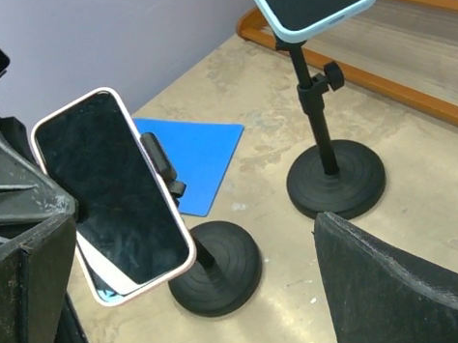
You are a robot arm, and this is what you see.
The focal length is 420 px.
<question>What distance separates the black round-based phone stand at (216, 268) from the camera?</question>
<answer>0.473 m</answer>
<question>For alignment with the black round-based phone stand at (216, 268), is a left correction of the hand required?</question>
<answer>no</answer>
